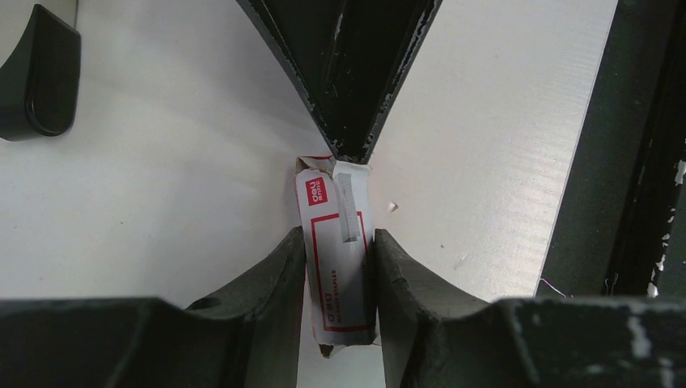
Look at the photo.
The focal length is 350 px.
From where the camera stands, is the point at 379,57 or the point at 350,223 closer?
the point at 379,57
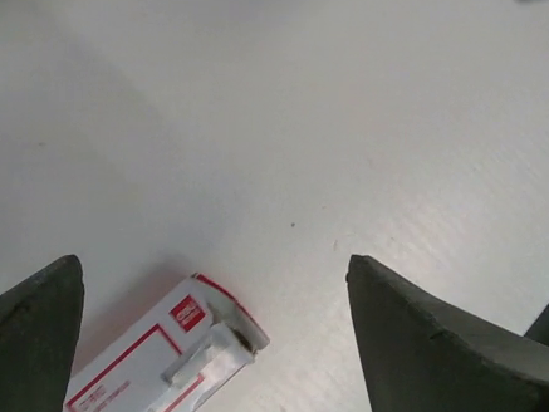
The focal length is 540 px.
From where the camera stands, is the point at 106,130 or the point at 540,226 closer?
the point at 106,130
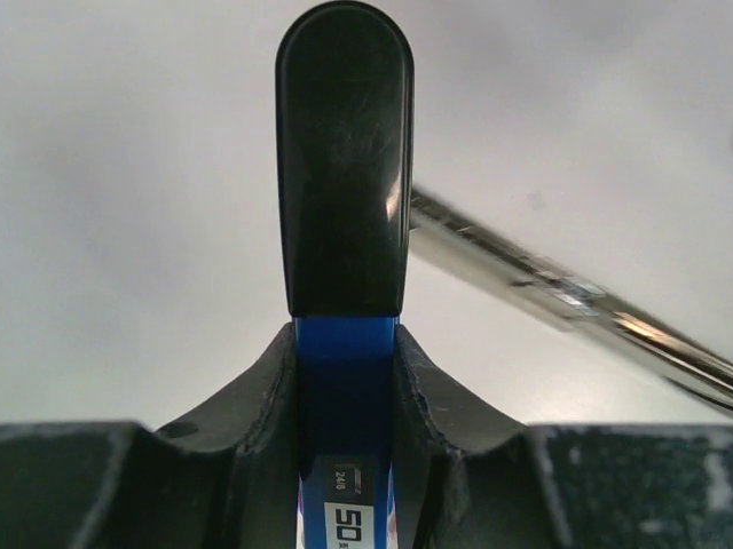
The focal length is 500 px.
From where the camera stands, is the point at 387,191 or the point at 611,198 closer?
the point at 387,191
